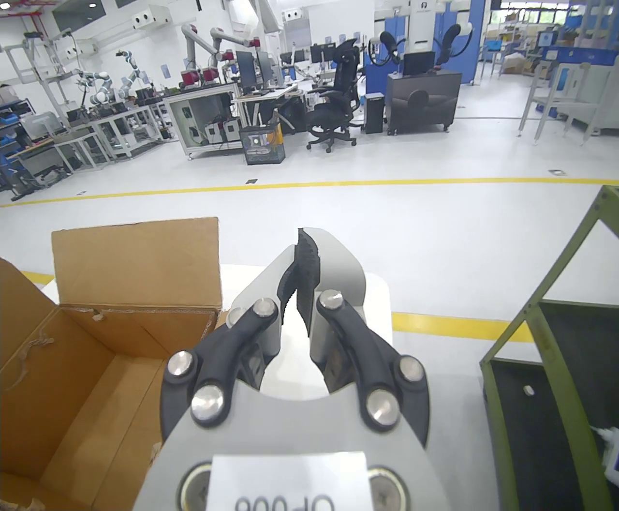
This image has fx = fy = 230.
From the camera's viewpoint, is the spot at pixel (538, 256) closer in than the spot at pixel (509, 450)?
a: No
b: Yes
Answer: a: No
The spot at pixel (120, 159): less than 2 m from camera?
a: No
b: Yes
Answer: a: No
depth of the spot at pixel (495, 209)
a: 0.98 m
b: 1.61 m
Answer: b: 1.61 m
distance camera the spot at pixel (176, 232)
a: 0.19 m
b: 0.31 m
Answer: b: 0.31 m
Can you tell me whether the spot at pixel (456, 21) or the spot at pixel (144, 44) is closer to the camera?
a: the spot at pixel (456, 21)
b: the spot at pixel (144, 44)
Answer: a: the spot at pixel (456, 21)
